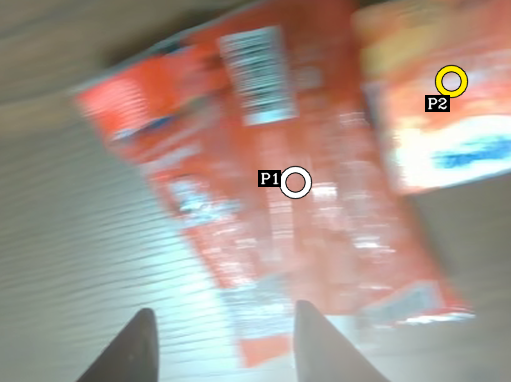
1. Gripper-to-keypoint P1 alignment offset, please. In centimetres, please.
Right 3.1 cm, up 0.7 cm.
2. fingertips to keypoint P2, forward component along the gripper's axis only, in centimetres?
7.6 cm.
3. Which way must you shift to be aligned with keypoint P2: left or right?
Right.
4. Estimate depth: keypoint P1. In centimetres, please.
16.3 cm.
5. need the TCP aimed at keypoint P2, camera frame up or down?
Up.
